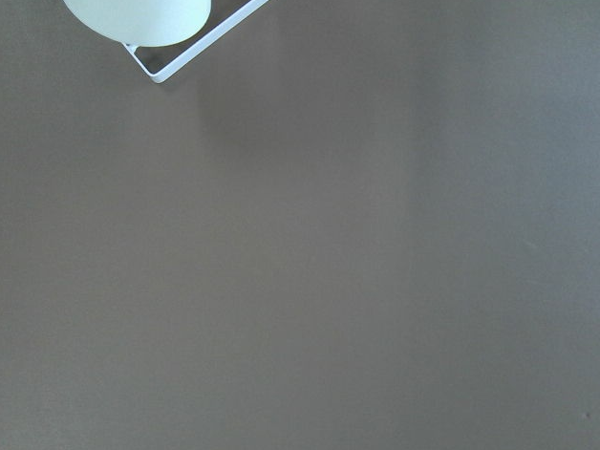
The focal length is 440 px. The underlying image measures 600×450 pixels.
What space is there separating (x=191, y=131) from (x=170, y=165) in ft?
0.09

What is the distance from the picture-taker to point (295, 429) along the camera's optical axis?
308 millimetres

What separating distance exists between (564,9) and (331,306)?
270mm

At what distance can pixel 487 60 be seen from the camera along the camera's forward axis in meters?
0.32

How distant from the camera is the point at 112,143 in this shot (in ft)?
1.03

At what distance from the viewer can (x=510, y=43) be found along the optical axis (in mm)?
315

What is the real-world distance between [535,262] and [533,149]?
0.261 ft

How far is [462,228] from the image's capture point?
31.1 centimetres

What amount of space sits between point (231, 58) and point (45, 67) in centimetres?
13.3

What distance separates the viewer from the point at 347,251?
1.020 feet

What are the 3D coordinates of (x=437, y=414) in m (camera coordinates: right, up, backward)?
(0.095, -0.132, -0.308)

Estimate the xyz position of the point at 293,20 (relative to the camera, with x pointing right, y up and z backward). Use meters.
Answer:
(-0.004, 0.145, -0.316)

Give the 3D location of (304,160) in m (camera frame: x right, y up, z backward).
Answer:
(0.003, 0.046, -0.313)

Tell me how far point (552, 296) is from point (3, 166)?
397 millimetres

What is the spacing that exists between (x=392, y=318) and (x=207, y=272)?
0.435 feet

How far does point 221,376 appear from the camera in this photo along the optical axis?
30.9 cm

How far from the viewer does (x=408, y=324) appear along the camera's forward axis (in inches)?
12.19

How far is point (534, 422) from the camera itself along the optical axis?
30.8 cm
